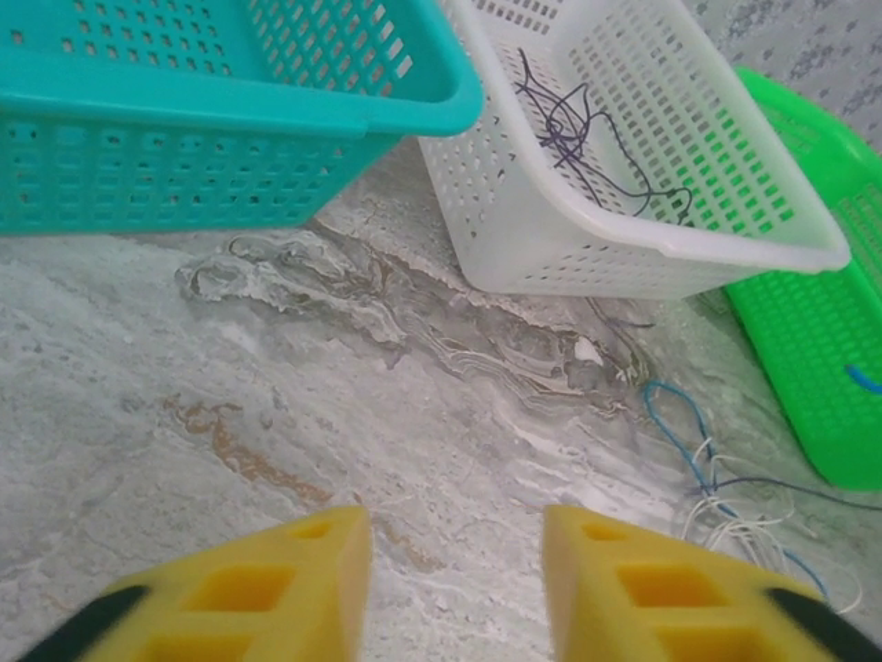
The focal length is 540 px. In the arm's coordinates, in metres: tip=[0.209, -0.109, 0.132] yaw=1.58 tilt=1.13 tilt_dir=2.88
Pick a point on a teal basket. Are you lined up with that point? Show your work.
Teal basket: pixel (155, 113)
Where the gripper would land if it went straight down: (278, 618)
Offset right in the image ≈ -0.074 m
Offset up in the image ≈ 0.095 m
Image right, in the arm's axes = (cos(yaw), sin(yaw)) = (cos(1.58), sin(1.58)) = (-0.009, 1.000)
Image up, in the arm's axes = (-sin(yaw), cos(yaw)) = (-1.000, -0.009)
Move = offset right · image right + offset up · image up = -0.074 · (-0.009, 1.000) + 0.095 · (-1.000, -0.009) = (-0.094, -0.075) m
Target = tip + move = (0.209, -0.109) + (-0.094, -0.075) = (0.115, -0.184) m
Distance to move = √((-0.094)² + (-0.075)²) = 0.120 m
Lined up (within 0.02 m)? 0.120 ≥ 0.02, so no
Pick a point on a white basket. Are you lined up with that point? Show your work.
White basket: pixel (528, 228)
Where the gripper would land if it went straight down: (278, 618)
Offset right in the image ≈ 0.064 m
Offset up in the image ≈ 0.150 m
Image right, in the arm's axes = (cos(yaw), sin(yaw)) = (cos(1.58), sin(1.58)) = (-0.009, 1.000)
Image up, in the arm's axes = (-sin(yaw), cos(yaw)) = (-1.000, -0.009)
Move = offset right · image right + offset up · image up = 0.064 · (-0.009, 1.000) + 0.150 · (-1.000, -0.009) = (-0.151, 0.063) m
Target = tip + move = (0.209, -0.109) + (-0.151, 0.063) = (0.058, -0.046) m
Distance to move = √((-0.151)² + 0.063²) = 0.164 m
Lined up (within 0.02 m)? 0.164 ≥ 0.02, so no
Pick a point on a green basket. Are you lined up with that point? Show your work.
Green basket: pixel (813, 324)
Where the gripper would land if it went straight down: (278, 618)
Offset right in the image ≈ 0.321 m
Offset up in the image ≈ 0.196 m
Image right, in the arm's axes = (cos(yaw), sin(yaw)) = (cos(1.58), sin(1.58)) = (-0.009, 1.000)
Image up, in the arm's axes = (-sin(yaw), cos(yaw)) = (-1.000, -0.009)
Move = offset right · image right + offset up · image up = 0.321 · (-0.009, 1.000) + 0.196 · (-1.000, -0.009) = (-0.199, 0.319) m
Target = tip + move = (0.209, -0.109) + (-0.199, 0.319) = (0.010, 0.210) m
Distance to move = √((-0.199)² + 0.319²) = 0.376 m
Lined up (within 0.02 m)? 0.376 ≥ 0.02, so no
